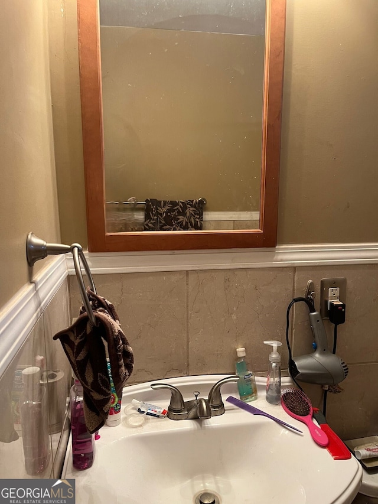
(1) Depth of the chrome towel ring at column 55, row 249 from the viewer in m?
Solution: 0.768
